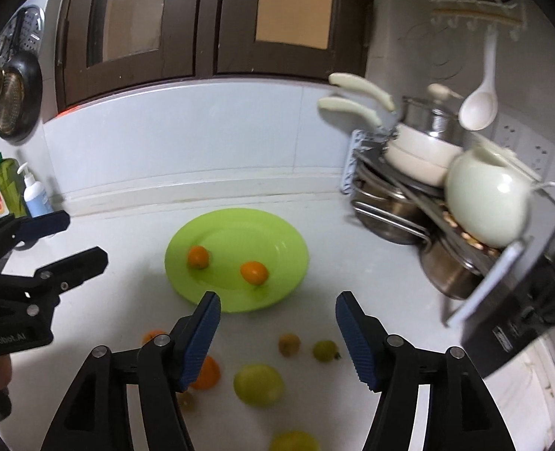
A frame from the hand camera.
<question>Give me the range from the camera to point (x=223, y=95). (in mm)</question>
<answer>Roughly 373 mm</answer>
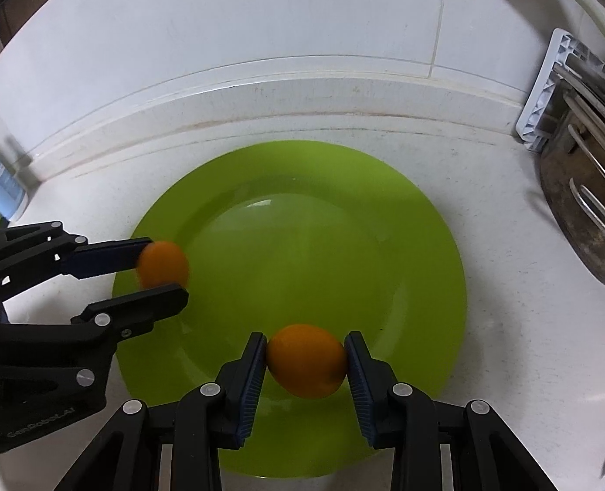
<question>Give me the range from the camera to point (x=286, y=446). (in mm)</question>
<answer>Roughly 100 mm</answer>
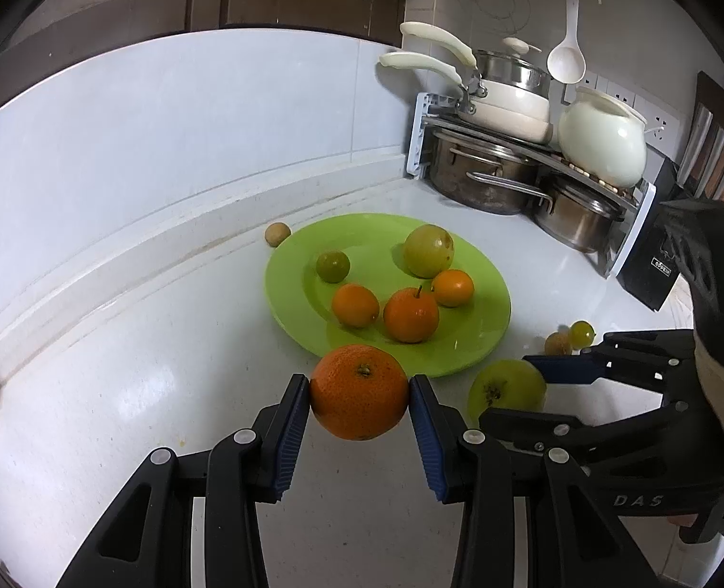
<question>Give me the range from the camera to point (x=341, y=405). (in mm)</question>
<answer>Roughly 101 mm</answer>
